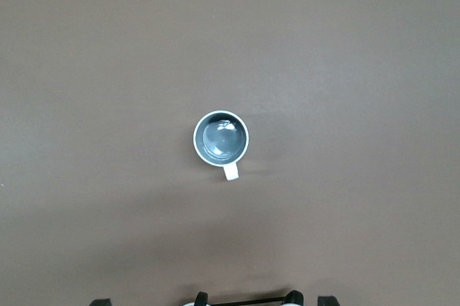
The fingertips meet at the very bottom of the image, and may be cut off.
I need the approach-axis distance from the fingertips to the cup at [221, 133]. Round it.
Roughly 43 centimeters.
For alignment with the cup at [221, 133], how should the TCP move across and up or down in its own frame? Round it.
Left 1 centimeter, up 8 centimeters.
